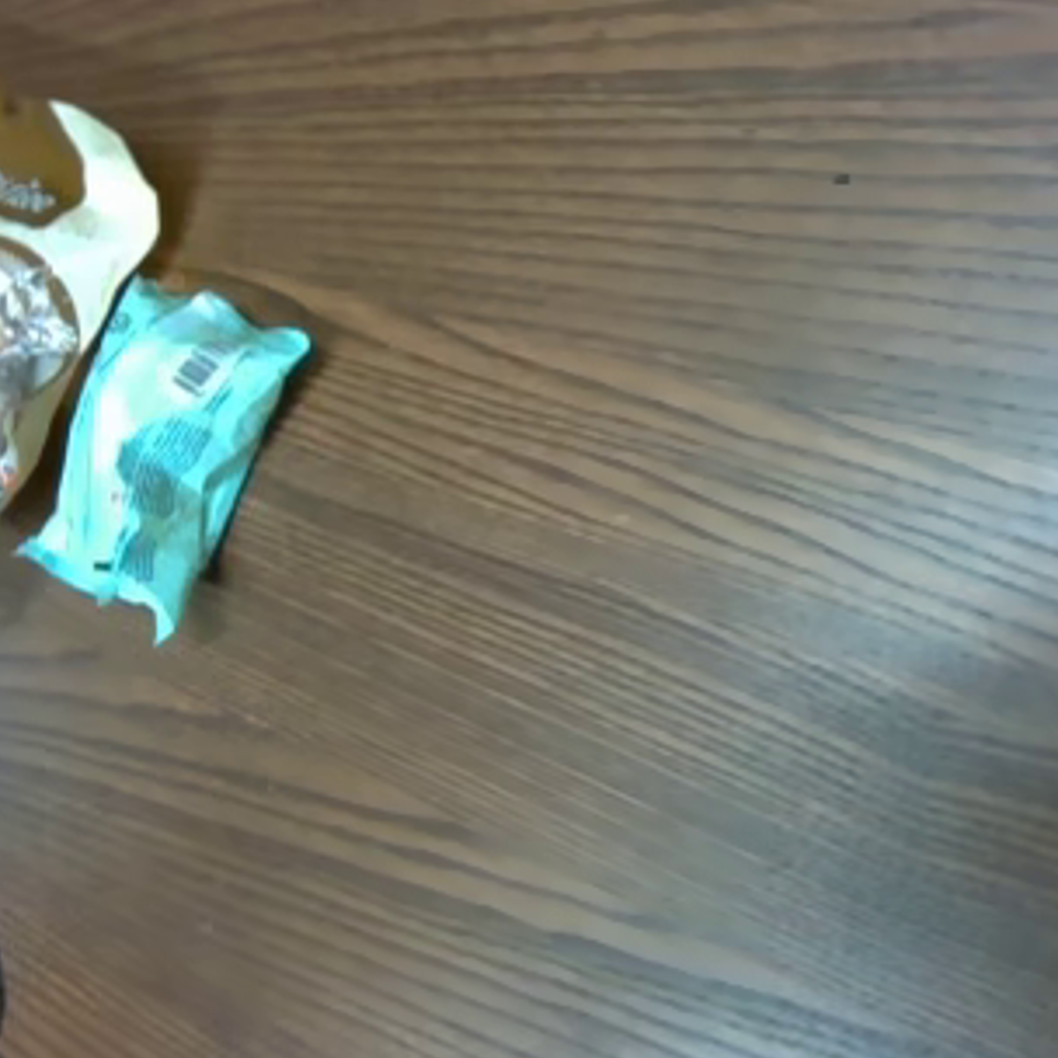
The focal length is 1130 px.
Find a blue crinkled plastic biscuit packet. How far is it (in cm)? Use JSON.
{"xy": [186, 377], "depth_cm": 39.9}
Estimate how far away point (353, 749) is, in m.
0.406
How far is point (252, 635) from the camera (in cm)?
42.8
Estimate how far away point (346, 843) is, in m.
0.407
